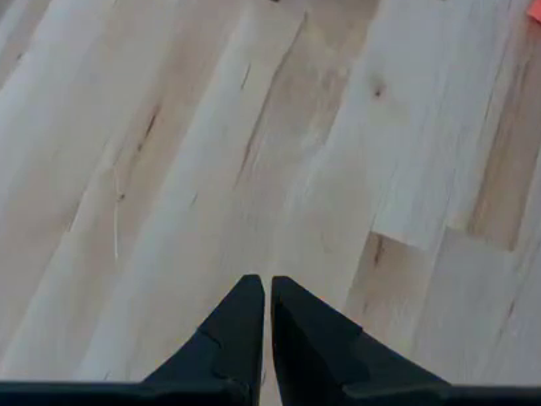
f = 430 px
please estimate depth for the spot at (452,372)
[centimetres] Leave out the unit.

25.7

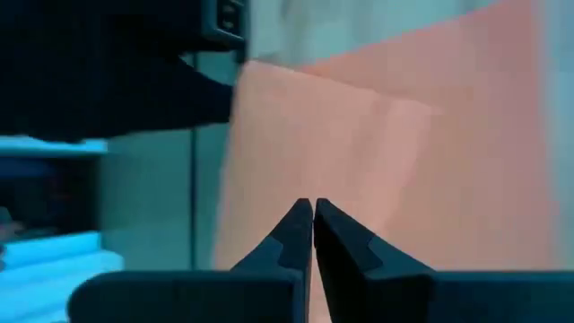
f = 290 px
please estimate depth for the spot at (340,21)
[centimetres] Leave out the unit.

27.4

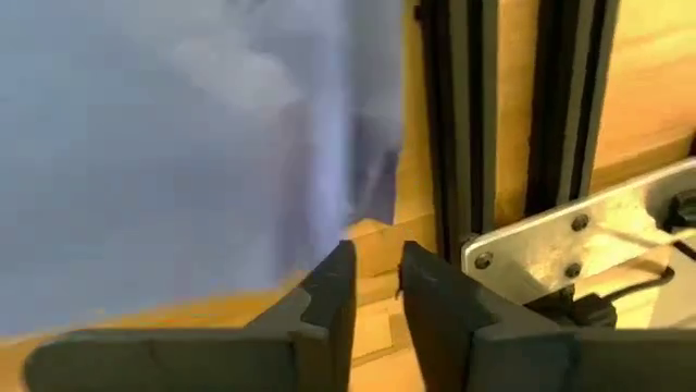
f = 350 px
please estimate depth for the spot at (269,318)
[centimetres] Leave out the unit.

6.1

